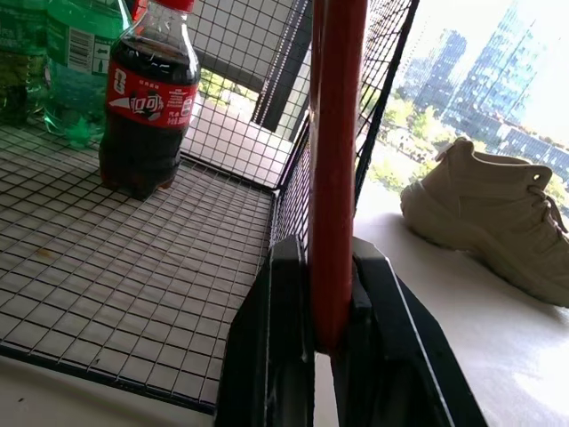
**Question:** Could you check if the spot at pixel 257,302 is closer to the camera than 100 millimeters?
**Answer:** Yes

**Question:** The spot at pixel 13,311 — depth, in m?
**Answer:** 0.158 meters

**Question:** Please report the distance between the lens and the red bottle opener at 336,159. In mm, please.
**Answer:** 58 millimeters

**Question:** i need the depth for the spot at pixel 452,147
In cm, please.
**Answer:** 41.8 centimeters

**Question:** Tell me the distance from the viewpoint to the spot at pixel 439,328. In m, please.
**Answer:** 0.062 meters

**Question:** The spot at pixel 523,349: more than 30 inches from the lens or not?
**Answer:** No

